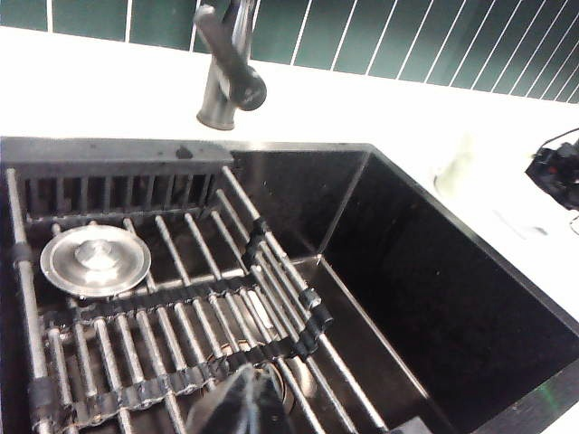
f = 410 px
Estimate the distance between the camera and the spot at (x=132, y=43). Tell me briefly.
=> Approximately 47.5 centimeters.
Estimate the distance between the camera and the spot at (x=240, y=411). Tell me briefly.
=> Approximately 8.0 centimeters.
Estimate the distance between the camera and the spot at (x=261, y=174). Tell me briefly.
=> Approximately 51.1 centimeters.
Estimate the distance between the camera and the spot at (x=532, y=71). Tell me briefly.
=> Approximately 92.6 centimeters.
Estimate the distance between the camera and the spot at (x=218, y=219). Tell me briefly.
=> Approximately 46.9 centimeters.
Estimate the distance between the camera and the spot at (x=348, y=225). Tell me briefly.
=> Approximately 63.4 centimeters.
